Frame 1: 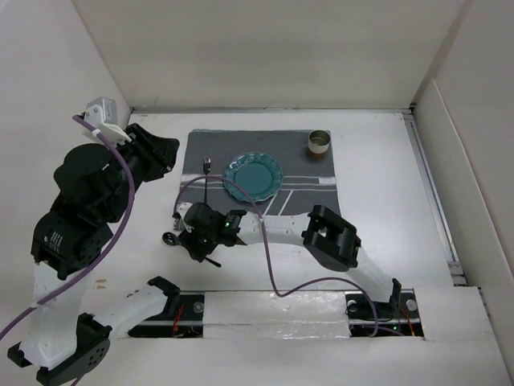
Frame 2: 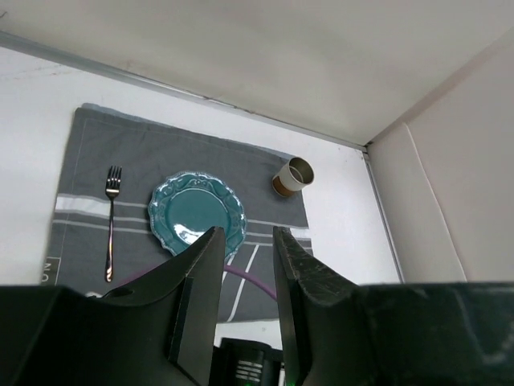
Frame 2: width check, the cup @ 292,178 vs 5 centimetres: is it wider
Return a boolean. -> True
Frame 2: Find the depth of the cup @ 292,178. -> 74 centimetres
